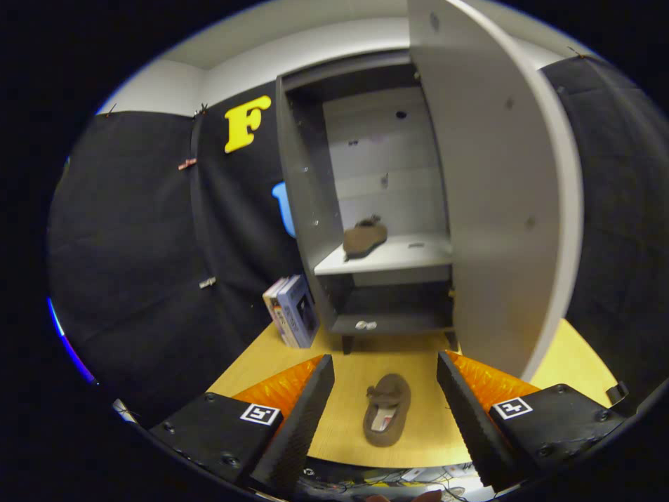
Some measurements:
The small box seen at (291,309) is at a depth of 67 centimetres.
The vector from the point at (234,140) to the point at (473,400) has a length of 127 centimetres.
Between the point at (566,335) and the white shoe cabinet seen at (378,202), the distance is 79 centimetres.
Of the two, the point at (473,400) and the point at (326,243), the one nearest the camera is the point at (473,400).
